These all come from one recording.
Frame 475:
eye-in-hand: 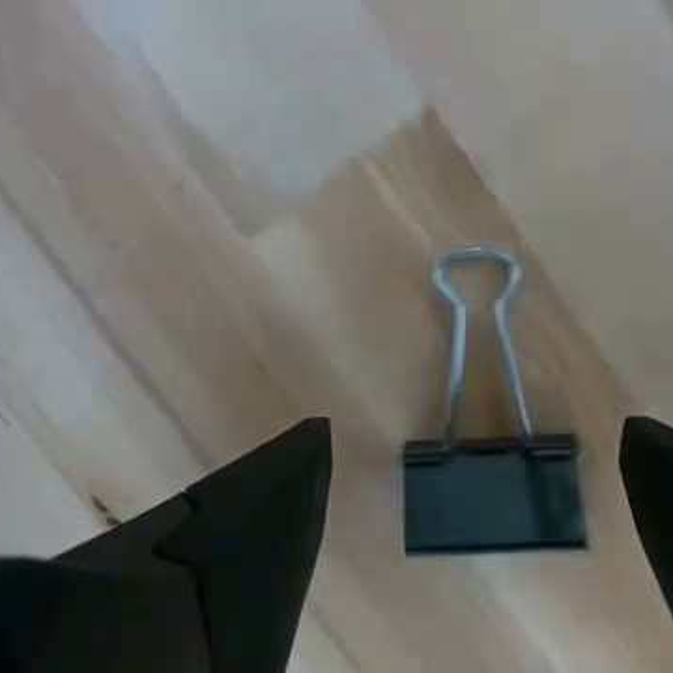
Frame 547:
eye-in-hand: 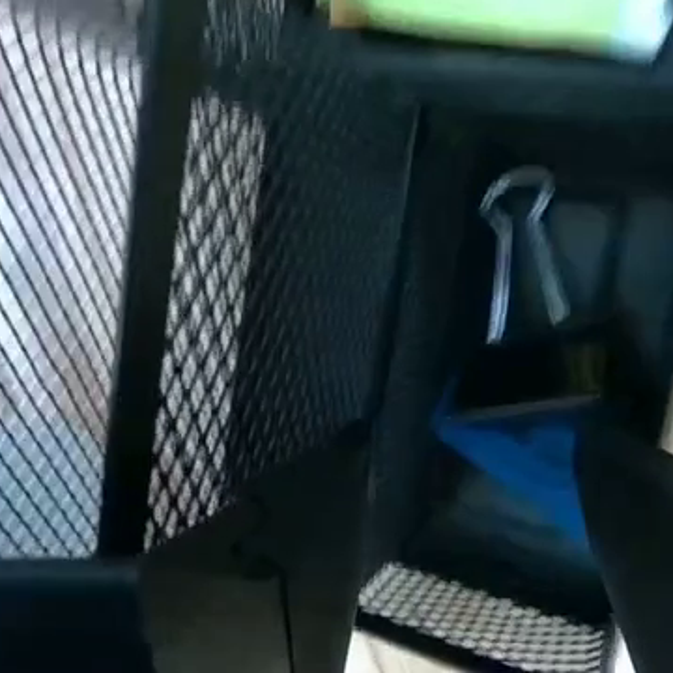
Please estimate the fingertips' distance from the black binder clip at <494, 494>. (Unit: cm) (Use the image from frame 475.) 1.1 centimeters.
